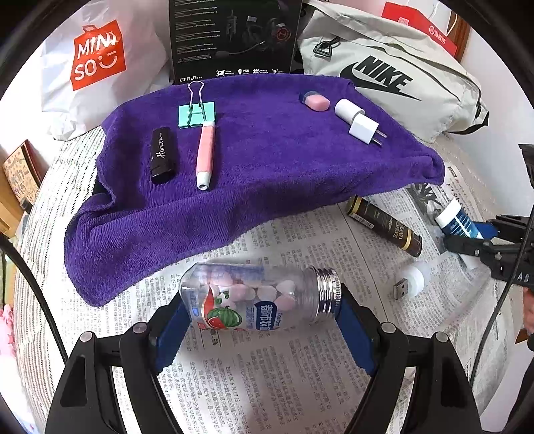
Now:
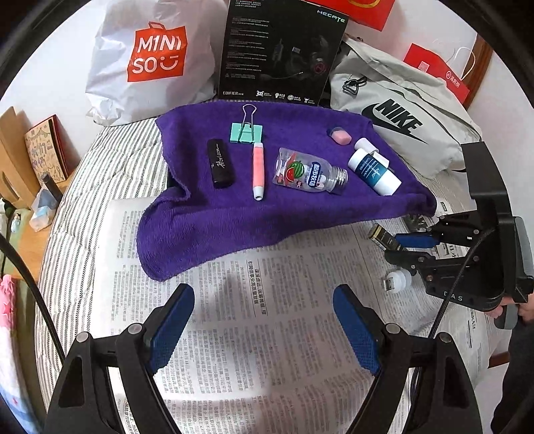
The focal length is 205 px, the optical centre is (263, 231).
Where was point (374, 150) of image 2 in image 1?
[359, 111]
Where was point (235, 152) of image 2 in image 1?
[183, 138]
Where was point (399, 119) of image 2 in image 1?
[385, 77]
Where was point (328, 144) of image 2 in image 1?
[302, 111]
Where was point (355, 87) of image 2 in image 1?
[329, 50]
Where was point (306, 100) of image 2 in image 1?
[275, 72]
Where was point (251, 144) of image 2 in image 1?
[202, 125]
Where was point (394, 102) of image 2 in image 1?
[375, 58]
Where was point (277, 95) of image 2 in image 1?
[240, 72]
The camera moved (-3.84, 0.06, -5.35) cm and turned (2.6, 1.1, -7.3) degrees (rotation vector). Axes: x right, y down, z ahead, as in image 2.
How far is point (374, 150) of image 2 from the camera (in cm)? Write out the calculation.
Same point in image 1: (359, 111)
Lens distortion: too large to triangulate
Depth by eye ≈ 26.7 cm
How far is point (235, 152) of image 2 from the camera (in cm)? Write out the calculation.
Same point in image 1: (183, 138)
Lens distortion: too large to triangulate
Depth by eye ≈ 24.3 cm
